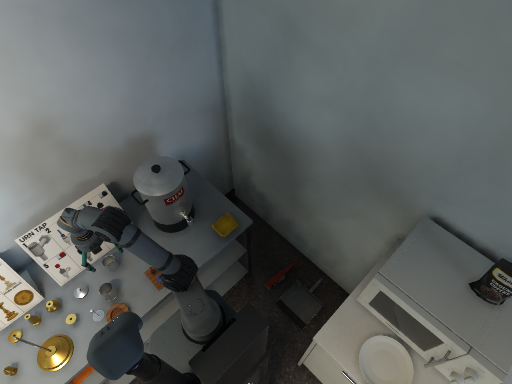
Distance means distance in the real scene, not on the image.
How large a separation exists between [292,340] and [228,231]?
956 millimetres

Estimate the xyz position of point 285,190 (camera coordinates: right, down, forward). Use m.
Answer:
(0.184, -0.009, 2.124)

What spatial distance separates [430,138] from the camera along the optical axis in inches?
45.26

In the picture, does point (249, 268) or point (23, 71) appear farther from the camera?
point (249, 268)

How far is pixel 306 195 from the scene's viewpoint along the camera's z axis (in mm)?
1973

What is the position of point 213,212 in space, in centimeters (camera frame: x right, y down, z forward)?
(-22.6, 10.9, 181.1)

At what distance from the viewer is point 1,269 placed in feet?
4.660

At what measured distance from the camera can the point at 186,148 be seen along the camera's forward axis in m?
2.005

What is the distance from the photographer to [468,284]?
1.179 meters

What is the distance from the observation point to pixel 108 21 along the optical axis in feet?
4.082

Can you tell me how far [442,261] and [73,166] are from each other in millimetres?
1553

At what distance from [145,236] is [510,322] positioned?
1.209 m

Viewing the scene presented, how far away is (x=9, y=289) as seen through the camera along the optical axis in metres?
1.455

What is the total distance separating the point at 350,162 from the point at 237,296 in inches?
51.24

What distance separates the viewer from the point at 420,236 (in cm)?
128.4

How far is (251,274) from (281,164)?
895 mm

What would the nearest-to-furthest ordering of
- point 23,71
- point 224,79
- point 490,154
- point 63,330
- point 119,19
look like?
1. point 490,154
2. point 23,71
3. point 119,19
4. point 63,330
5. point 224,79

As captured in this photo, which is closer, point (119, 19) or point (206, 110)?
point (119, 19)

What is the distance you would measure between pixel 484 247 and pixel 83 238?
1462mm

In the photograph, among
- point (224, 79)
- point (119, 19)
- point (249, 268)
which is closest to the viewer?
point (119, 19)

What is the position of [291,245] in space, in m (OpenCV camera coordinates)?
(0.266, 0.402, 2.555)

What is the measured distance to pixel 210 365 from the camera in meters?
0.916

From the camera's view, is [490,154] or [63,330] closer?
[490,154]
